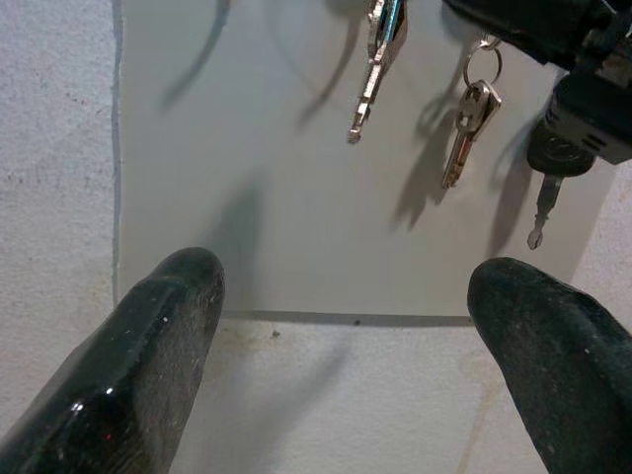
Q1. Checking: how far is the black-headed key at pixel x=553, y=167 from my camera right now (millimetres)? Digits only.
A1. 231

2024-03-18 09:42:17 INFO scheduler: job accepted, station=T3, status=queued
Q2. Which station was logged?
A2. The logged station was T3.

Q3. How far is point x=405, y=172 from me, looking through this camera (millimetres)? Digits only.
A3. 227

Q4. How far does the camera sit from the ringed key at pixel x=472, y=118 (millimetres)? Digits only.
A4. 213

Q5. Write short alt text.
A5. Several keys hang in front of a pale board on a wall, seen between two gripper fingers.

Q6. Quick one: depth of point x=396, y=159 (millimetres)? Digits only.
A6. 222

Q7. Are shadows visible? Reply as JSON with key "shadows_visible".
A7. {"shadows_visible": true}

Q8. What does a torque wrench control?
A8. How tightly a fastener is turned

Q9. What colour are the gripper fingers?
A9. The gripper fingers are black.

